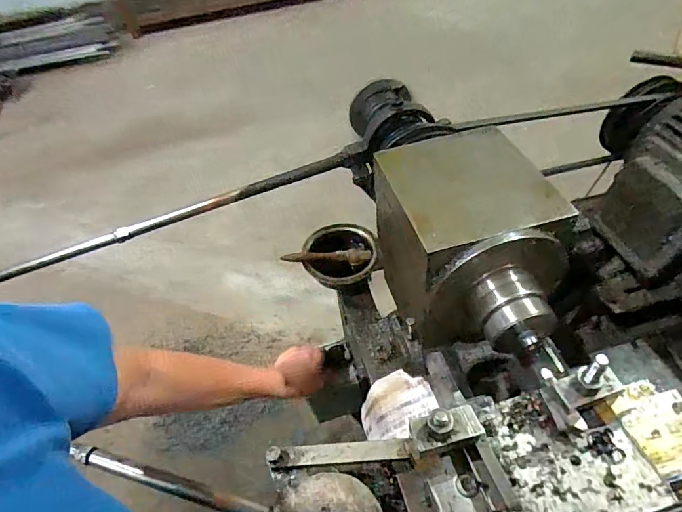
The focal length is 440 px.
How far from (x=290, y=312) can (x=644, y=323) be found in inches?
46.04

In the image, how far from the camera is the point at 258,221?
1839 millimetres

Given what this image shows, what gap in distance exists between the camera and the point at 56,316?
33.1 cm

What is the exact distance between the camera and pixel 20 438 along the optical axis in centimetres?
23.5

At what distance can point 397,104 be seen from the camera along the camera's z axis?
626 millimetres

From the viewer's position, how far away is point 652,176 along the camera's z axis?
0.512 metres

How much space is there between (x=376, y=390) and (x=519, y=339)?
27.8 centimetres

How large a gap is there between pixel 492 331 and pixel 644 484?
0.162 metres

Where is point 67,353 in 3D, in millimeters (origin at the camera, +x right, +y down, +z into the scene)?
(-206, 73, 331)

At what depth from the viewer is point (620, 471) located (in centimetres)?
35.4

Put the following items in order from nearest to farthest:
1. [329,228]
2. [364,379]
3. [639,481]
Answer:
[639,481] → [364,379] → [329,228]

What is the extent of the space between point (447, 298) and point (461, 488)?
19.9cm

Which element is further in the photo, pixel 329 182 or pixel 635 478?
pixel 329 182

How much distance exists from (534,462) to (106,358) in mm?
361

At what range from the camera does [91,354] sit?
0.345 metres

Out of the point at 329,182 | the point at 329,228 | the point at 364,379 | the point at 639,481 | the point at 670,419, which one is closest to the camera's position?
the point at 639,481

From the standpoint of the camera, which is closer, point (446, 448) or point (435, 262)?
point (446, 448)

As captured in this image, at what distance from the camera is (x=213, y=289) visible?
1799 millimetres

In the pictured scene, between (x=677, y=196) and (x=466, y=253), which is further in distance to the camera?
(x=677, y=196)

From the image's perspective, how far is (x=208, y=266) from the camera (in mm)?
1836

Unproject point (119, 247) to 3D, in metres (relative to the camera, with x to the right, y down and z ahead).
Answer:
(-0.905, -0.033, 1.790)

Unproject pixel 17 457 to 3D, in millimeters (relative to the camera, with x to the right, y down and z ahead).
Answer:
(-167, 104, 227)

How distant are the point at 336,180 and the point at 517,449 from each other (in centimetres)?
145.4
